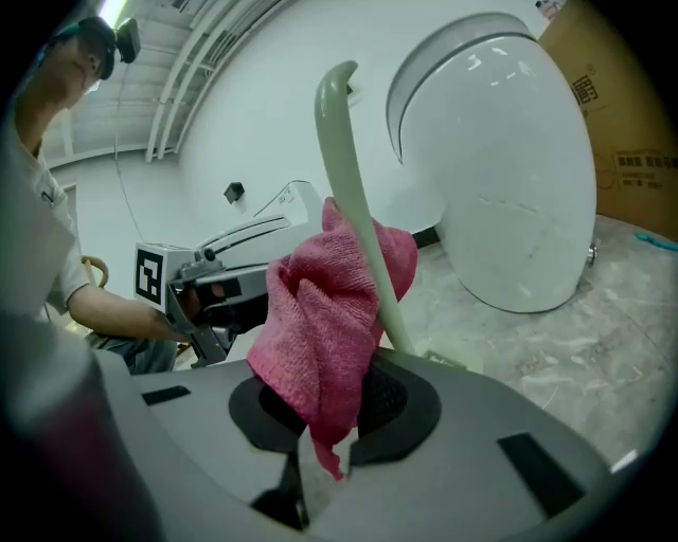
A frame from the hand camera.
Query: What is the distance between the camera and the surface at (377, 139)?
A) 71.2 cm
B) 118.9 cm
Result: A)
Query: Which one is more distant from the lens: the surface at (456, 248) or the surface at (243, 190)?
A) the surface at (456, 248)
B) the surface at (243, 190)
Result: B)
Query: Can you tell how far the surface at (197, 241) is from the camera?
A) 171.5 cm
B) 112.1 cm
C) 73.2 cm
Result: A)
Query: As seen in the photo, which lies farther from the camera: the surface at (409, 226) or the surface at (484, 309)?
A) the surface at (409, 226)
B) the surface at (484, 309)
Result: A)
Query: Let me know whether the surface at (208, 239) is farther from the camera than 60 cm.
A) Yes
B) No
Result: B)
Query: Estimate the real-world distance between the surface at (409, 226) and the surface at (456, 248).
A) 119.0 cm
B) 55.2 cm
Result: B)
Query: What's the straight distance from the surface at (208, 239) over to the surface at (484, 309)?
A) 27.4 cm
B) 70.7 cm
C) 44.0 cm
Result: B)
